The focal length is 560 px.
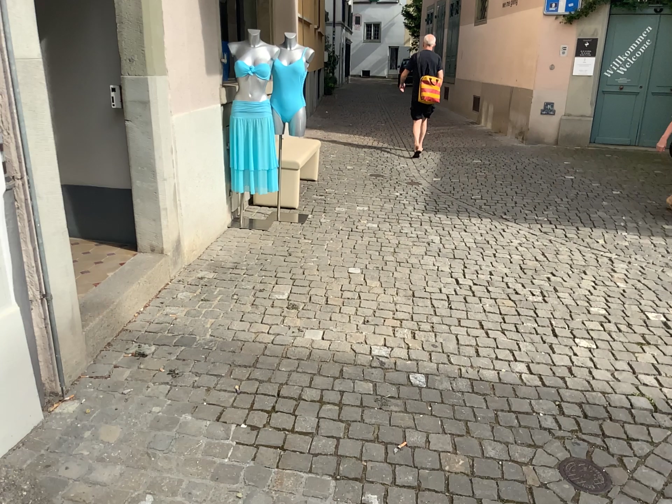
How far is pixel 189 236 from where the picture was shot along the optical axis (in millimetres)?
3824

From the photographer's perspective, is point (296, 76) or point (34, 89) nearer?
point (34, 89)

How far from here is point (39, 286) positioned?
85.5 inches

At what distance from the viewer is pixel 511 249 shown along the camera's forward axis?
4.64m

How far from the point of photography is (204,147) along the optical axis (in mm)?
4047

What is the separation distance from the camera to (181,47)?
355cm

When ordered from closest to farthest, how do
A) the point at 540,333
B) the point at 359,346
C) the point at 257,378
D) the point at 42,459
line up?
the point at 42,459 → the point at 257,378 → the point at 359,346 → the point at 540,333

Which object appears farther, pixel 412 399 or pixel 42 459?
pixel 412 399

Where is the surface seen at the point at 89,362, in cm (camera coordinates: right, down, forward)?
(-112, 51, 258)

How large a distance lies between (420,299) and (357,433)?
144cm

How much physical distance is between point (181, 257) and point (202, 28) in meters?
1.60

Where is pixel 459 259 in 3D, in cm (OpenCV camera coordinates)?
(100, 6, 431)

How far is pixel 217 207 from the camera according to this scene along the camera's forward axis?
4.40 metres

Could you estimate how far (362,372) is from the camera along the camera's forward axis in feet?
8.84

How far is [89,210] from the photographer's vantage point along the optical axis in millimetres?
3756

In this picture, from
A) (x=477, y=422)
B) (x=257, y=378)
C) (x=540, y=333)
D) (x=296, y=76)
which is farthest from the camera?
(x=296, y=76)

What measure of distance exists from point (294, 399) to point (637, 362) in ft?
6.10

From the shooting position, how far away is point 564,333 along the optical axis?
127 inches

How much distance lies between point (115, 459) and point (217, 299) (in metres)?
1.42

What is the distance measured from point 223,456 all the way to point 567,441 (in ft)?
4.59

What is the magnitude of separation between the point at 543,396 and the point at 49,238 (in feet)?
7.41

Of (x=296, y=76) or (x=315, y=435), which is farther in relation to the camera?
(x=296, y=76)

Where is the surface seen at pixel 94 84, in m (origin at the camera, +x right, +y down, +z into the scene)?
(-1.46, -1.04, 3.45)
